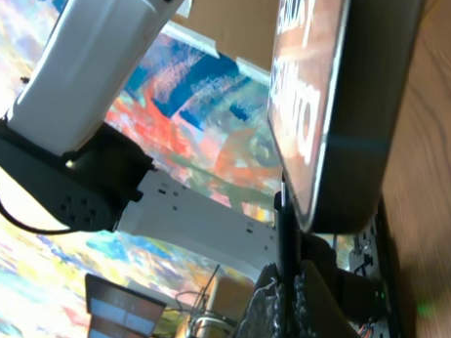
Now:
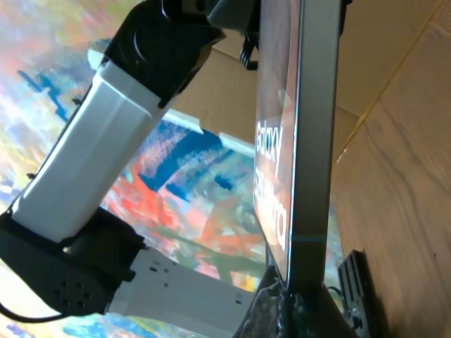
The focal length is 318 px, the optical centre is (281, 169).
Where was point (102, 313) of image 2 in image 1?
[111, 230]
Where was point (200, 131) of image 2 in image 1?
[216, 55]
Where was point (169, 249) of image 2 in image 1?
[182, 177]
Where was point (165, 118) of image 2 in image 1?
[178, 36]
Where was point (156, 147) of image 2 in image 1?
[169, 71]
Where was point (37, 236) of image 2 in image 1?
[37, 147]
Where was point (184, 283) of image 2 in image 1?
[193, 208]
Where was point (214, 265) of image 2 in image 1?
[226, 195]
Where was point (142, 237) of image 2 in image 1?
[150, 158]
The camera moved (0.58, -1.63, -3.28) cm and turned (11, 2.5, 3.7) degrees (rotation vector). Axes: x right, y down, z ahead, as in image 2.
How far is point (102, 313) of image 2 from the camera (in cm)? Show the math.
Match in image 1: (111, 230)
Lens distortion: small
Without the rotation = (111, 230) rotated by (-11, -2.5, -3.7) degrees = (88, 312)
Parallax in x = 88 - 102 = -14 px
Pixels from centre = 88 - 281 = -193 px
Depth = (focal length * move right - pixels from centre * move ahead) / parallax = (318 * 0.58 - (-193) * (-3.28)) / (-14) = (184.44 - 633.04) / (-14) = -448.6 / (-14) = 32.0 cm
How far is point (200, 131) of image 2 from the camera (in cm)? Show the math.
Match in image 1: (216, 55)
Lens distortion: small
Without the rotation = (216, 55) rotated by (-11, -2.5, -3.7) degrees = (200, 124)
Parallax in y = 124 - 131 = -7 px, too small to triangulate
Estimated depth: about 89.1 cm
